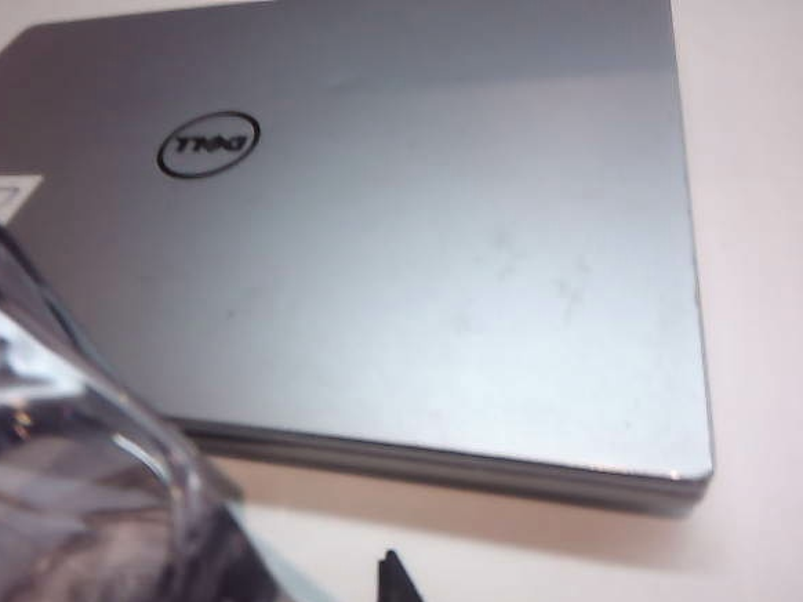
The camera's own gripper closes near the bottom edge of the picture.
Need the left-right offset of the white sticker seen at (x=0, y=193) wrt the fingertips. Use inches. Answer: Left: 5.4 in
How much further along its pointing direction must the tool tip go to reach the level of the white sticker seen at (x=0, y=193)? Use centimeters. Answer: 16.9 cm
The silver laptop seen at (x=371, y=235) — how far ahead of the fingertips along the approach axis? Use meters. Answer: 0.113 m
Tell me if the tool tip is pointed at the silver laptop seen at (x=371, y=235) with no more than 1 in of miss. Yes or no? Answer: Yes
